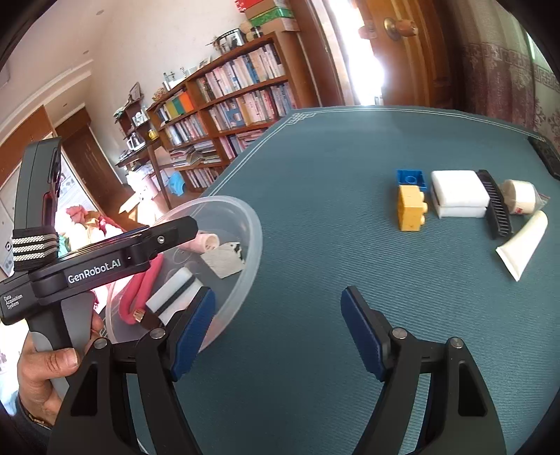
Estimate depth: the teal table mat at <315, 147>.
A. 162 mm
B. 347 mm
B. 347 mm
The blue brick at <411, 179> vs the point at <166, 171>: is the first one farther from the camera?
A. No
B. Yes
A. No
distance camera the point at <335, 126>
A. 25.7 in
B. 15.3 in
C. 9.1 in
B. 15.3 in
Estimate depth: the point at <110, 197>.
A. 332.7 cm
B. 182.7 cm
A. 332.7 cm
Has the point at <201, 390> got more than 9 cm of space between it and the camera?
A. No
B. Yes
B. Yes
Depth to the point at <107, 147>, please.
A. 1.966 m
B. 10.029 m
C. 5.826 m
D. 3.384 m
D. 3.384 m
